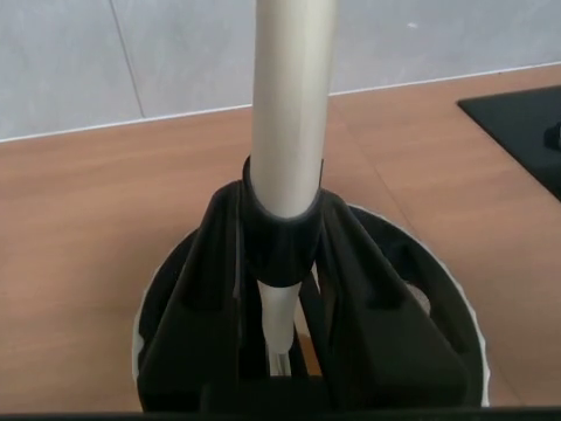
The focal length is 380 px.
[INFO] pixel x=444, y=206 ↔ pixel x=127, y=317 distance (meters): 0.405
[INFO] pixel x=560, y=264 ↔ pixel x=185, y=157 distance (meters): 0.485
[INFO] pixel x=97, y=322 ↔ pixel x=206, y=158 distance (meters): 0.267
[INFO] more distant of pixel x=127, y=317 / pixel x=185, y=157: pixel x=185, y=157
[INFO] camera depth of pixel x=535, y=326 (meters): 0.396
[INFO] nearest pick (pixel x=97, y=322, pixel x=444, y=206): pixel x=97, y=322
[INFO] measured depth of pixel x=560, y=264 (meters): 0.454
[INFO] pixel x=206, y=158 observed depth (meters): 0.535
